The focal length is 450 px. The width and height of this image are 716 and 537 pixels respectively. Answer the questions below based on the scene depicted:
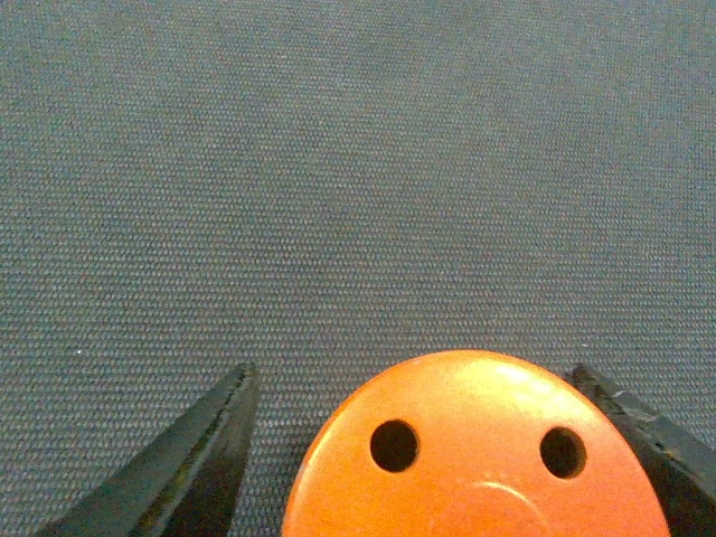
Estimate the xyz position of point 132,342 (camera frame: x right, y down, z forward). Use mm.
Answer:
(-64, 18, 122)

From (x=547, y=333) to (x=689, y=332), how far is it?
0.048m

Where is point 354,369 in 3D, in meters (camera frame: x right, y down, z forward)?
(-0.003, 0.026, 0.125)

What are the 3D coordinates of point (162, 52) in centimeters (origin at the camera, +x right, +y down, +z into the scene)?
(-7.5, -8.4, 16.5)

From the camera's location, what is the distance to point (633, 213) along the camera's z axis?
158mm

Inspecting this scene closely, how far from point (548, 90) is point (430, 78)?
0.160ft

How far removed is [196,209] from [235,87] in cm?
5.3

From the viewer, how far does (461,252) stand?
5.65 inches

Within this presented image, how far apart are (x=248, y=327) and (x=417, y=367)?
67mm

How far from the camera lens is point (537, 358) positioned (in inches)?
5.19

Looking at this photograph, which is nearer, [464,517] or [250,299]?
[464,517]

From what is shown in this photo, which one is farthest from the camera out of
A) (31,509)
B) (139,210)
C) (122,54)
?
(122,54)

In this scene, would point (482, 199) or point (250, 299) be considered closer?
point (250, 299)

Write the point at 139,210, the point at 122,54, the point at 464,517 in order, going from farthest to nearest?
1. the point at 122,54
2. the point at 139,210
3. the point at 464,517

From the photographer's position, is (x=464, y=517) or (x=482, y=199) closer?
(x=464, y=517)

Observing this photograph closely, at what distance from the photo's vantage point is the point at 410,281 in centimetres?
13.8

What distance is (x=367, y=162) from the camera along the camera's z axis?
0.154m

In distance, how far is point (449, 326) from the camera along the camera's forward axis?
0.436 ft

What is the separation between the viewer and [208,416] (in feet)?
0.257

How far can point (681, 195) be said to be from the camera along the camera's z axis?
0.164m

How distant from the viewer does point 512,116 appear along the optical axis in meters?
0.171

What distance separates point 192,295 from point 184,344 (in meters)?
0.014

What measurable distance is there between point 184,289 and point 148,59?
0.094m
